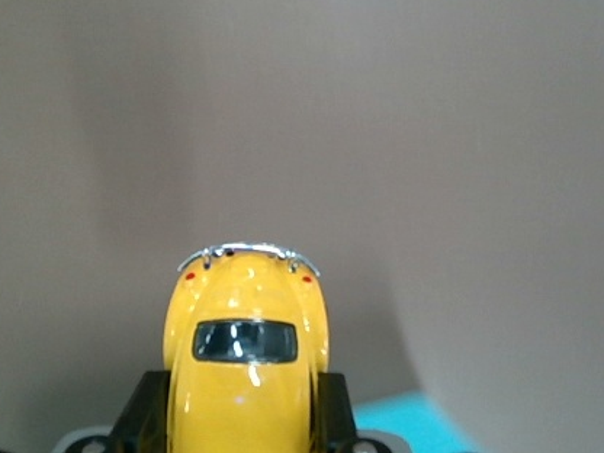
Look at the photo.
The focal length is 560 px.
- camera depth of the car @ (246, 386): 5.7 in
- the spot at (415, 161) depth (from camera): 13.0 in
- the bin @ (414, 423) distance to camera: 13.7 in
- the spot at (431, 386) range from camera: 13.7 in
